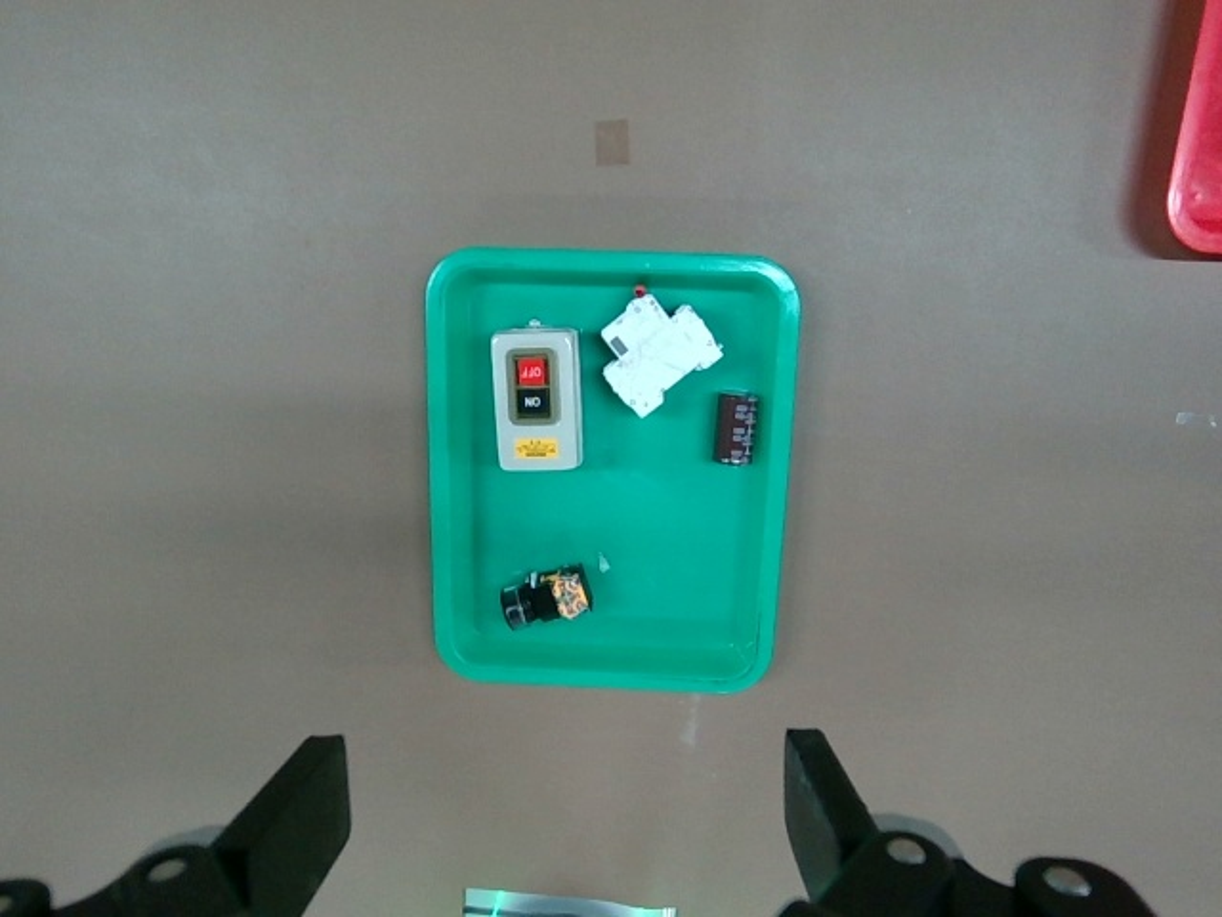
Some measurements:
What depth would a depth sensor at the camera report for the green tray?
The camera is separated from the green tray by 58.1cm.
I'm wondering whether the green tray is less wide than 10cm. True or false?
false
